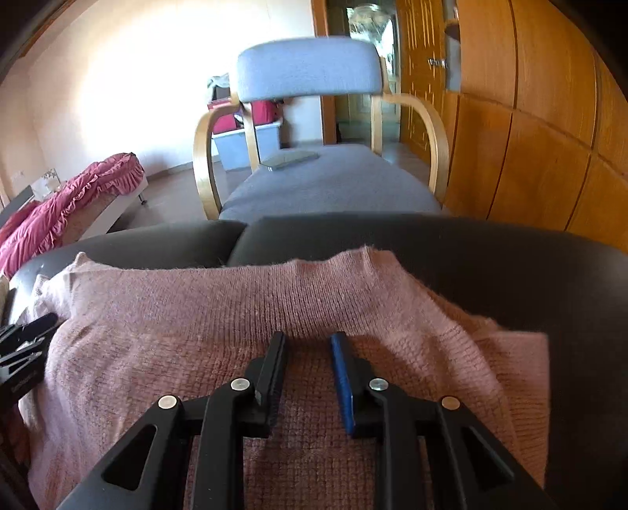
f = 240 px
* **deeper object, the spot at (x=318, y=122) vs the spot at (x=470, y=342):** spot at (x=318, y=122)
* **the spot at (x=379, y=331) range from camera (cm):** 11.6
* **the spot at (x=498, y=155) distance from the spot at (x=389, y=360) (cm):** 108.2
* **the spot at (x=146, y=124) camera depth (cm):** 171.2
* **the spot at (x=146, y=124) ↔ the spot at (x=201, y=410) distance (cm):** 282.6
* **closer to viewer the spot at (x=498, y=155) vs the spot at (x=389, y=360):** spot at (x=389, y=360)
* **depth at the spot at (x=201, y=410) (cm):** 6.6
